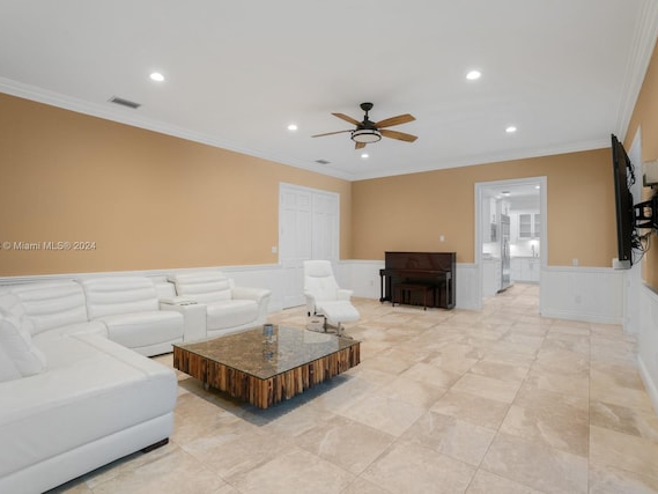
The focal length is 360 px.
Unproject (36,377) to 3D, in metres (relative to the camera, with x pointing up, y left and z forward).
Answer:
(-0.73, 1.64, 1.95)

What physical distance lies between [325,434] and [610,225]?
18.7 ft

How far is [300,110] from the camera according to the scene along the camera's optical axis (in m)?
4.41

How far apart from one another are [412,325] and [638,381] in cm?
261

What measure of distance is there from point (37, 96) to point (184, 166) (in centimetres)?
178

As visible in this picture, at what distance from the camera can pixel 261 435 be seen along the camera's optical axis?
2317 millimetres

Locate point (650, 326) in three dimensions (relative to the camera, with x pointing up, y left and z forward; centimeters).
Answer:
(-68, -275, 315)

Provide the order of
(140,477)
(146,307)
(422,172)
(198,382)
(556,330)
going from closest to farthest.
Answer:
(140,477) < (198,382) < (146,307) < (556,330) < (422,172)

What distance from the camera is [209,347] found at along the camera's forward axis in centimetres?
313

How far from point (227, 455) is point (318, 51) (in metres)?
3.14

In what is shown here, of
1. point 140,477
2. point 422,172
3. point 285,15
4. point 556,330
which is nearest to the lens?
point 140,477

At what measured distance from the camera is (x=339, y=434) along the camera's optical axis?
2.34 meters

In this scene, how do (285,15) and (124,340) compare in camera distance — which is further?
(124,340)

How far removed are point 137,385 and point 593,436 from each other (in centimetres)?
287

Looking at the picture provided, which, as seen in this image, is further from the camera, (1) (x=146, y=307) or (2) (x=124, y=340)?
(1) (x=146, y=307)

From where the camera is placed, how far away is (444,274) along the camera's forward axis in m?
6.55

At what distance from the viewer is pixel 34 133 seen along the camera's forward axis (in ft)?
12.4

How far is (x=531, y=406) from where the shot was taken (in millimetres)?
2796

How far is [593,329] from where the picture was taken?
5.31 meters

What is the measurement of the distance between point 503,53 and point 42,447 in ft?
13.6

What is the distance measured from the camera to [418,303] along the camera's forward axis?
7.00 metres

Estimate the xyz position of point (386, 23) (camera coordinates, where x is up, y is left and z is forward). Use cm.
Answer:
(170, -44, 273)

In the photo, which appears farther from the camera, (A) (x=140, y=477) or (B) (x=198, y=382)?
(B) (x=198, y=382)
